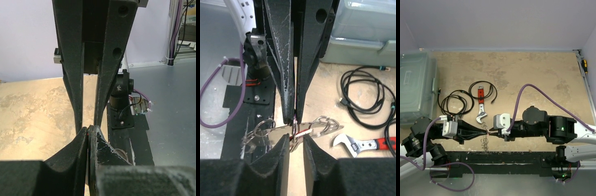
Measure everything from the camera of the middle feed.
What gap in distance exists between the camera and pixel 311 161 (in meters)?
0.081

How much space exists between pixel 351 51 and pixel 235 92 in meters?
0.348

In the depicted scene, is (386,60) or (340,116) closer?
(340,116)

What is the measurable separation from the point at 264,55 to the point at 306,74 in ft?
0.897

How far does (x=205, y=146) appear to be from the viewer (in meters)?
0.395

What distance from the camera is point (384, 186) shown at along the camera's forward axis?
30 millimetres

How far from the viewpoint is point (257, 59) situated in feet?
1.252

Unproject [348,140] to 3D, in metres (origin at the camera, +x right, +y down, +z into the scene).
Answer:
(0.130, 0.110, 0.456)

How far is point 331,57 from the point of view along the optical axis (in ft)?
1.799

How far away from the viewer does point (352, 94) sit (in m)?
0.543

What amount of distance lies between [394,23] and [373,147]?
12.83 inches

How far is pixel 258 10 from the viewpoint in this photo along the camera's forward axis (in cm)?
15.9

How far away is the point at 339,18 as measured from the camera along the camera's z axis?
43.9cm

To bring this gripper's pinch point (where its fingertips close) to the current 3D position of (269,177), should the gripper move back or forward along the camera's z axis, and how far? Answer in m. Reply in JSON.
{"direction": "back", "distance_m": 0.105}

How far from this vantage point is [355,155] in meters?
0.442

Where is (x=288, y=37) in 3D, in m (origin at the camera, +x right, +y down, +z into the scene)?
(-0.007, -0.043, 0.126)

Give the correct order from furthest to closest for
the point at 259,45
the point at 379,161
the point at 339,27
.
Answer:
the point at 339,27
the point at 259,45
the point at 379,161

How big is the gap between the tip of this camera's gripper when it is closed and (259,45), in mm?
278

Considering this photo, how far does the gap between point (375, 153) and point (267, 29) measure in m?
0.441

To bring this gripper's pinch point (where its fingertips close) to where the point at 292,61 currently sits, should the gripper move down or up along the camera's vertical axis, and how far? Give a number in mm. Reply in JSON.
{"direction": "up", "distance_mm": 54}

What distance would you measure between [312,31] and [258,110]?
361mm

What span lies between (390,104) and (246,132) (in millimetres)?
438

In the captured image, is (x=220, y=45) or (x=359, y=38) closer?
(x=359, y=38)

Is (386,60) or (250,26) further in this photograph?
(386,60)

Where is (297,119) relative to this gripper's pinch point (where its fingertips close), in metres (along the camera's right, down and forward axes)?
(0.001, -0.011, -0.006)

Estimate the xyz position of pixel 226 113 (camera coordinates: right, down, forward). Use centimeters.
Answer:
(-17.7, 3.9, 43.9)

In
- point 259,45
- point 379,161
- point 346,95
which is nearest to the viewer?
point 379,161
